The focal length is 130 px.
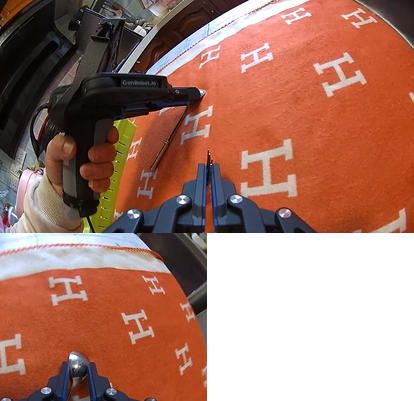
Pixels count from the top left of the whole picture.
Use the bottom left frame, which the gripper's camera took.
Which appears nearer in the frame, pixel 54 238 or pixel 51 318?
pixel 51 318

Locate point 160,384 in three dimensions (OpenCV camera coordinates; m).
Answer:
(0.083, 0.086, 0.151)

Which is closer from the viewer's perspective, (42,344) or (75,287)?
(42,344)

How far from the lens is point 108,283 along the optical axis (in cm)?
19.5

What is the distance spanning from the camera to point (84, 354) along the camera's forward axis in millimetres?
130

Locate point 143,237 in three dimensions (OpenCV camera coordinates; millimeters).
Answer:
(302, -550, 766)

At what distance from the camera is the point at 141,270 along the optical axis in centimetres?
25.1

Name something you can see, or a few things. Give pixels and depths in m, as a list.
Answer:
- orange cloth (34, 321): 0.128 m
- steel spoon (77, 363): 0.116 m

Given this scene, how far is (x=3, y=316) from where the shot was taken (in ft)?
0.382

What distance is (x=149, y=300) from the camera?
0.704ft

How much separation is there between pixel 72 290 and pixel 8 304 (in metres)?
0.082

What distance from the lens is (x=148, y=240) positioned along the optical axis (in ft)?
2.428

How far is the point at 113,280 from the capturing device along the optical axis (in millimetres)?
202

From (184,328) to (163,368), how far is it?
0.110 metres

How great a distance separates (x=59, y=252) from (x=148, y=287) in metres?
0.166

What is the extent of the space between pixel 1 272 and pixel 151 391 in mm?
265

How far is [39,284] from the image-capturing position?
15.2 centimetres
